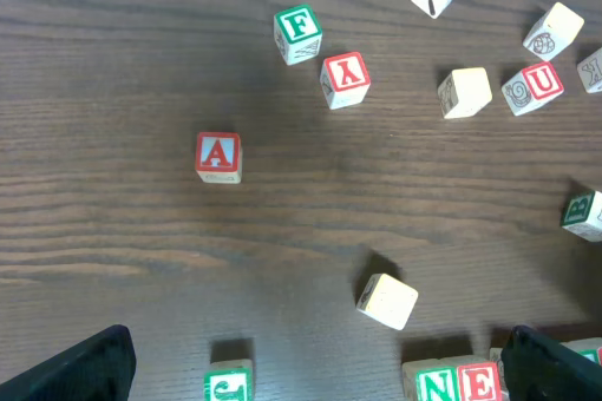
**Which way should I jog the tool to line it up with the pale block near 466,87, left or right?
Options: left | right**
right

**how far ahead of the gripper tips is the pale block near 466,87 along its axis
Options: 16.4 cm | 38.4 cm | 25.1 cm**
25.1 cm

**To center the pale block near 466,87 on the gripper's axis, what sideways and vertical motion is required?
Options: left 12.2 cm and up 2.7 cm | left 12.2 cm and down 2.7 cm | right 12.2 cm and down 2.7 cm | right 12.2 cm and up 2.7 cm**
right 12.2 cm and up 2.7 cm

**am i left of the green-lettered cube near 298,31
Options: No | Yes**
No

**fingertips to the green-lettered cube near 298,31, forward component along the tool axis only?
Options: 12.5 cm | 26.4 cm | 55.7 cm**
26.4 cm

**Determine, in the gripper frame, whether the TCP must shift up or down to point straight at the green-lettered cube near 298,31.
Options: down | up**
up

